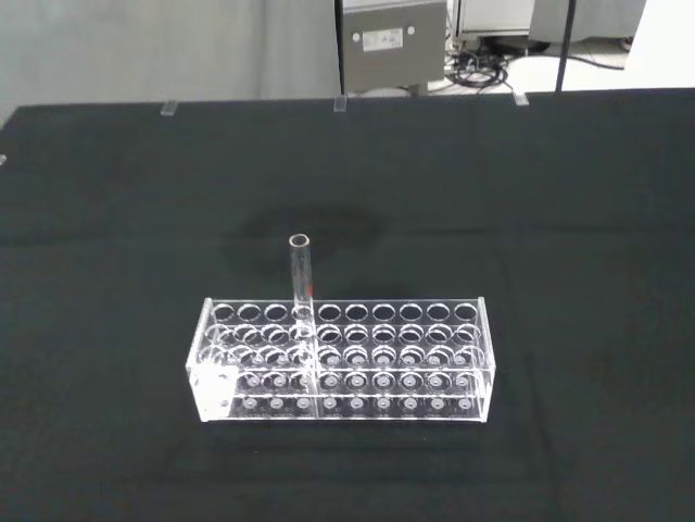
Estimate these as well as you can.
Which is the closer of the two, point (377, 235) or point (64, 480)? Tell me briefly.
Comparing point (377, 235) and point (64, 480), the smaller distance from the camera belongs to point (64, 480).
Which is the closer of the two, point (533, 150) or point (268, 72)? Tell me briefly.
Comparing point (533, 150) and point (268, 72), the smaller distance from the camera belongs to point (533, 150).
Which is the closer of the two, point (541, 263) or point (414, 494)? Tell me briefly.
Comparing point (541, 263) and point (414, 494), the smaller distance from the camera belongs to point (414, 494).
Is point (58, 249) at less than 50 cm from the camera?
Nope.
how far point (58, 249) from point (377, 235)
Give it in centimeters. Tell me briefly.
The real-world distance between point (58, 249) and point (377, 235) is approximately 36.7 cm.
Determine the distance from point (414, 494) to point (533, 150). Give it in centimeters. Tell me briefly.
Between point (414, 494) and point (533, 150), the distance is 53.3 cm.
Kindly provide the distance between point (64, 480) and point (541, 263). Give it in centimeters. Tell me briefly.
Taking depth into account, point (64, 480) and point (541, 263) are 50.9 cm apart.
